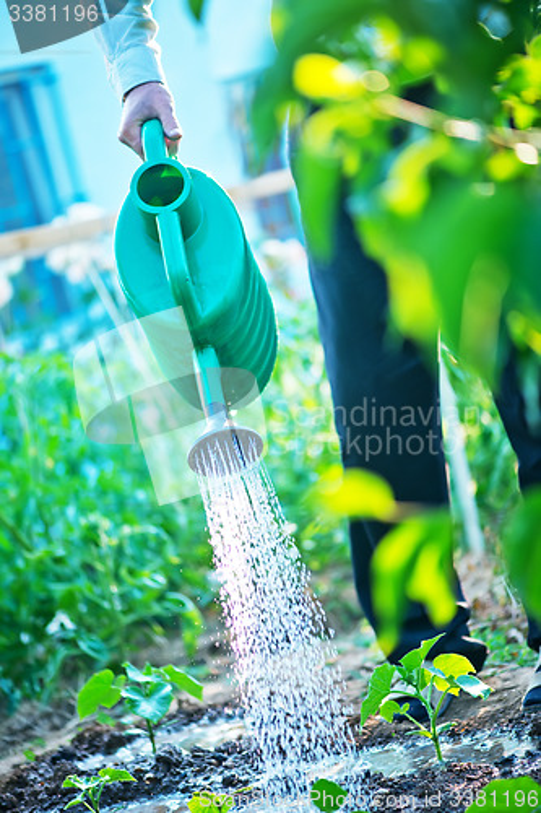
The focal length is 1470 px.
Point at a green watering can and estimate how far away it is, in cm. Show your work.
Location: (207, 295)
Edges: (148, 122), (242, 464)
Size in pixels = sqrt((242 - 148)**2 + (464 - 122)**2) = 355 px
Physical size ~ 48.0 cm
Distance = focal length * physical size / size in pixels = 1470 * 48.0 / 355 = 198.8 cm
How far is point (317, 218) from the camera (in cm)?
110.5
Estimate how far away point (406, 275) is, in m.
1.10
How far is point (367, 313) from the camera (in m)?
2.01
